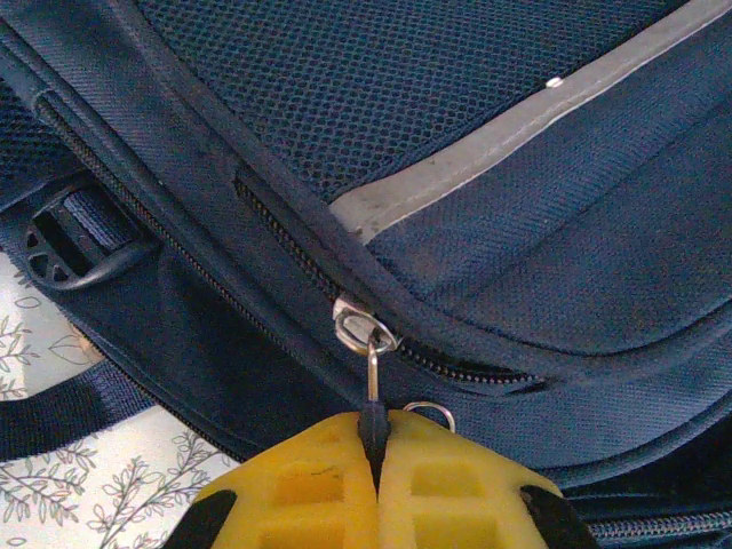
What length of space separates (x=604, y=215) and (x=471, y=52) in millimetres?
48

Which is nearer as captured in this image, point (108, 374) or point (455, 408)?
point (455, 408)

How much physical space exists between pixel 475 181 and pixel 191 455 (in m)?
0.145

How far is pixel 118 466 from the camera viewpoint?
162mm

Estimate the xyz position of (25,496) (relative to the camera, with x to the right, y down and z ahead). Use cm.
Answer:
(-12.2, 7.9, 15.7)

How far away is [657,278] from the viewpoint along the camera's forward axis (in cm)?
9.3

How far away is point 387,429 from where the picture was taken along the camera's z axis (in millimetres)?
79

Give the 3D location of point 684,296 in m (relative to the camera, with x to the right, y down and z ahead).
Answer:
(0.065, 0.004, 0.091)

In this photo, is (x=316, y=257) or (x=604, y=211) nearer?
(x=316, y=257)

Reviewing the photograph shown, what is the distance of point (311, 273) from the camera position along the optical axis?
79mm

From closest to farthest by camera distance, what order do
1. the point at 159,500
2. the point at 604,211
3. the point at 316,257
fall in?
the point at 316,257 < the point at 604,211 < the point at 159,500

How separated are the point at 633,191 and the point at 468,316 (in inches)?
2.19

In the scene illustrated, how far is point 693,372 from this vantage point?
95mm

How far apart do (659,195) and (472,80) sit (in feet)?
0.168

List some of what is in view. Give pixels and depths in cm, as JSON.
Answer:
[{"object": "metal slider", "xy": [364, 332], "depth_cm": 7.8}]

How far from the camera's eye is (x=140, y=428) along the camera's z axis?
0.166m

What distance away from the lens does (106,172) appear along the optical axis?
10.1 cm

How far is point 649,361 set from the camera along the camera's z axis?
86mm
